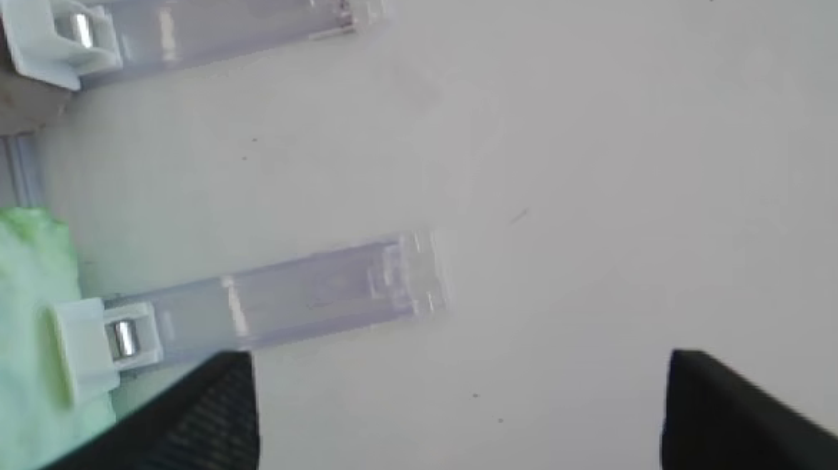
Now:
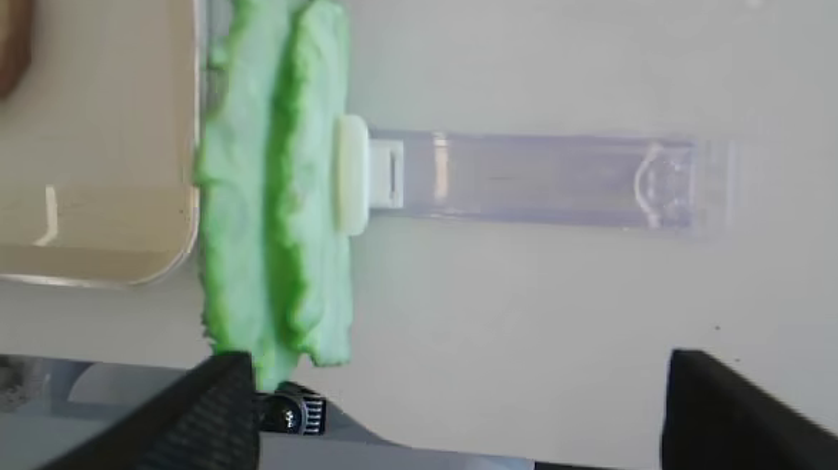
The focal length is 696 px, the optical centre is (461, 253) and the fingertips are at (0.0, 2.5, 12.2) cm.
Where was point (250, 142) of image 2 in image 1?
out of view
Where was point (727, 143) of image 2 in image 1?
[428, 231]
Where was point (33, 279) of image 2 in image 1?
out of view
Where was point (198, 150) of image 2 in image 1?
out of view
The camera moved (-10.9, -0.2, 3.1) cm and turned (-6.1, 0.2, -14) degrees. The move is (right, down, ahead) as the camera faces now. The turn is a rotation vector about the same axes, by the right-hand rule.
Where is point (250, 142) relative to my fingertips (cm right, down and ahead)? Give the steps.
Match in image 1: out of view, so can't triangulate
Estimated depth: about 16.5 cm
Right of the camera = (x - centre x) * depth / focal length = (250 - 461) * 16.5 / 696 = -5.0 cm
Down from the camera = (y - centre y) * depth / focal length = (142 - 253) * 16.5 / 696 = -2.6 cm
Offset = (right, down, depth) - fingertips = (-5.0, -2.6, 16.5) - (0.0, 2.5, 12.2) = (-5.0, -5.1, 4.3) cm
Between the fingers? no
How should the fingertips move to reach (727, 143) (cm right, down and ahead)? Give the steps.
Match in image 1: (428, 231)
Lens distortion: small
Corrected for the turn = (428, 231) rotated by (6.1, -0.2, 14) degrees = (441, 149)
Parallax in x = 441 - 727 = -286 px
Pixels from centre = 441 - 461 = -20 px
Depth = (focal length * move right - pixels from centre * move ahead) / parallax = (696 * (-10.9) - (-20) * 3.1) / (-286) = (-7586.4 - (-62)) / (-286) = -7524.4 / (-286) = 26.3 cm
Right of the camera = (x - centre x) * depth / focal length = (727 - 461) * 26.3 / 696 = 10.1 cm
Down from the camera = (y - centre y) * depth / focal length = (143 - 253) * 26.3 / 696 = -4.2 cm
Offset = (right, down, depth) - fingertips = (10.1, -4.2, 26.3) - (0.0, 2.5, 12.2) = (10.1, -6.7, 14.1) cm
Between the fingers? no
